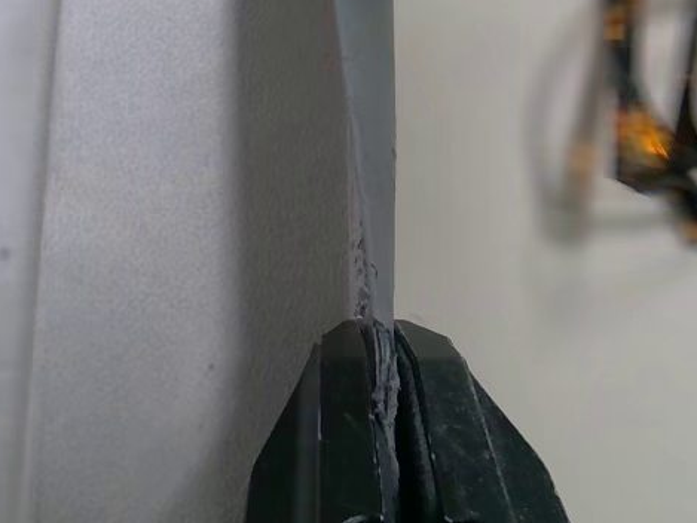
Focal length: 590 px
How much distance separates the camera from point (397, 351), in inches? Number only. 3.2
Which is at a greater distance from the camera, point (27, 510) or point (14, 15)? point (14, 15)
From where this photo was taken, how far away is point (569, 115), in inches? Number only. 4.8
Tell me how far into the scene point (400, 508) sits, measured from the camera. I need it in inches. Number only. 2.5
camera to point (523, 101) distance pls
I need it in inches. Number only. 4.9
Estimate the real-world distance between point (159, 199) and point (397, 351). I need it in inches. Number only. 2.2
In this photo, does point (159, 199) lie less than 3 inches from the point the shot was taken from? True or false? false
